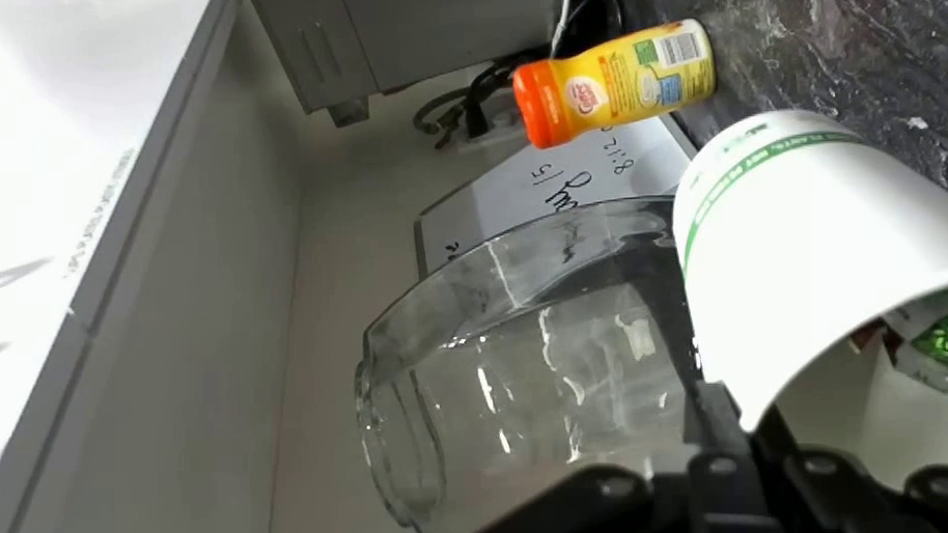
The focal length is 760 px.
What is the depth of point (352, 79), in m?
1.10
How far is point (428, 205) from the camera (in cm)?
110.5
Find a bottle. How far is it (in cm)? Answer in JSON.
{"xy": [637, 75], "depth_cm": 65.1}
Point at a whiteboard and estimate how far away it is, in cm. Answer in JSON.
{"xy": [623, 161], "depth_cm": 85.7}
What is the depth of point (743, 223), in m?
0.17
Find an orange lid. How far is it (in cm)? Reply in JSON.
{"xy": [531, 80], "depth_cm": 65.3}
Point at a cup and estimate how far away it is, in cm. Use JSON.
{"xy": [821, 235], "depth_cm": 14.7}
